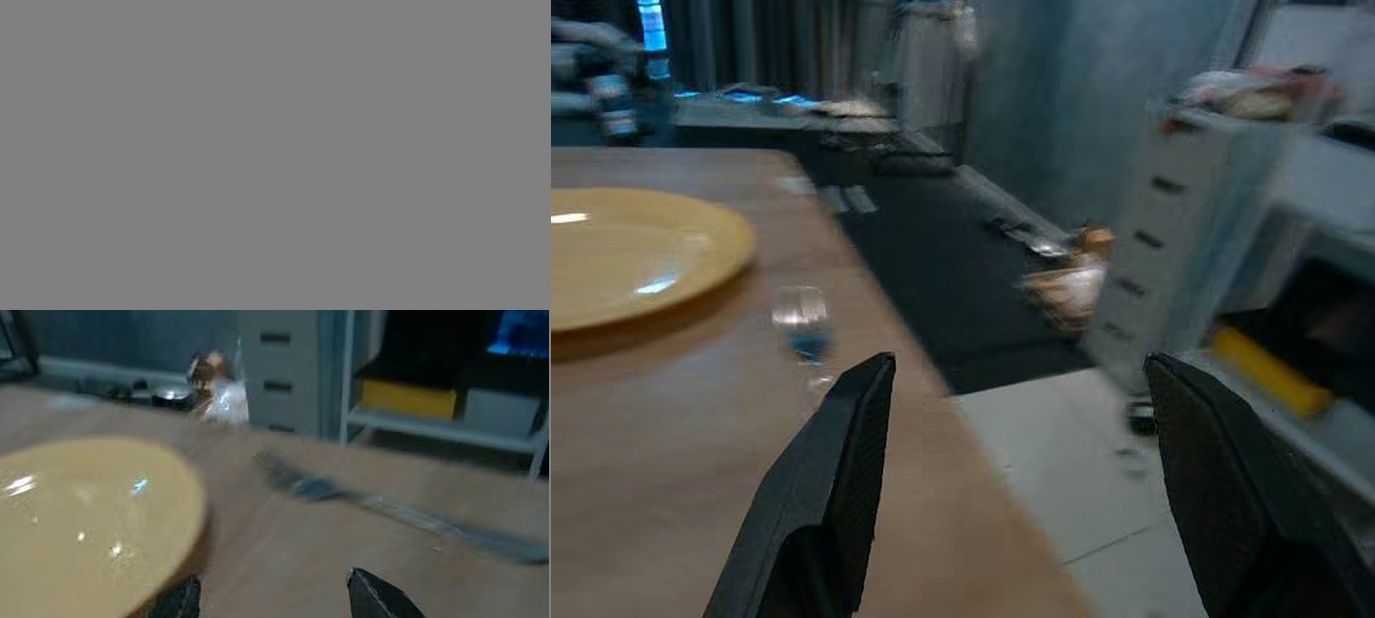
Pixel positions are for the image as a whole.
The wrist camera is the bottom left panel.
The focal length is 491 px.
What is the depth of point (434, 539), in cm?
23.1
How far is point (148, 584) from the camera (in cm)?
21.3
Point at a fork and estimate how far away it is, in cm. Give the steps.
Pixel: (409, 515)
Endpoints: (258, 466), (544, 563)
Span in pixels = sqrt((544 - 258)**2 + (563 - 466)**2) = 302 px
Real span ~ 16.0 cm
Distance from the camera = focal length * real span / span in pixels = 491 * 16.0 / 302 = 26.0 cm
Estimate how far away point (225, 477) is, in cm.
29.9
